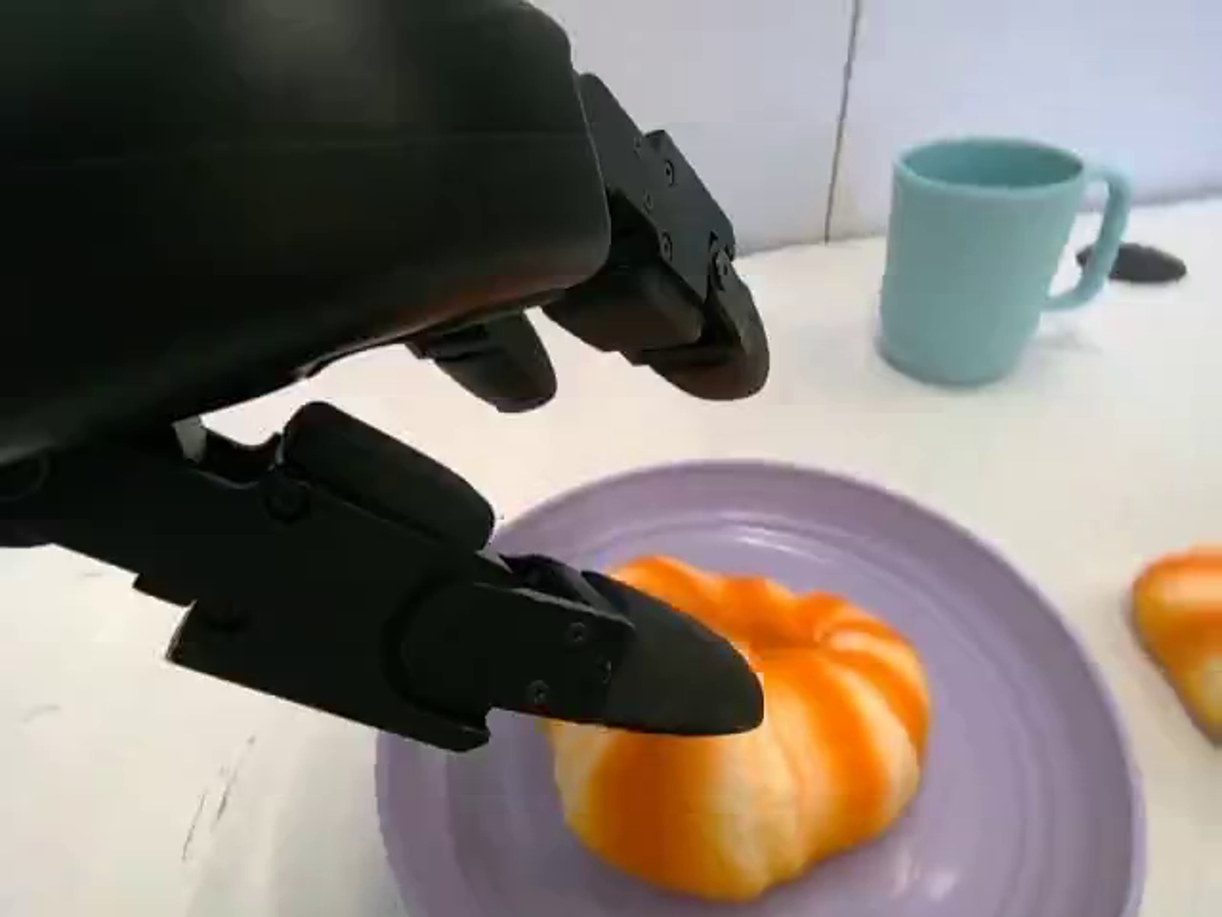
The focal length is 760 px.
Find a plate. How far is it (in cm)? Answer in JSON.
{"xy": [1032, 633], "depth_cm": 22.9}
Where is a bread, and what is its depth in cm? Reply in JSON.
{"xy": [764, 767], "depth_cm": 17.4}
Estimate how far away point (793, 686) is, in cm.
18.7
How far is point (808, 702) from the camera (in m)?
0.18
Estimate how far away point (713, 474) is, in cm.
28.1
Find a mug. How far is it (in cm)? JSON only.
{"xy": [984, 258], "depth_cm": 31.4}
